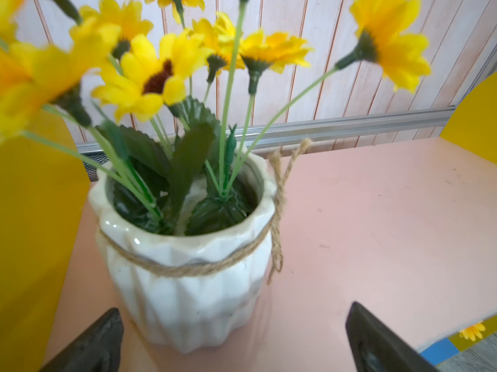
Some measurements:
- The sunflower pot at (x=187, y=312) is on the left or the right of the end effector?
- left
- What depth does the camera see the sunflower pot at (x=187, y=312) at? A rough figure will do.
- 9 cm
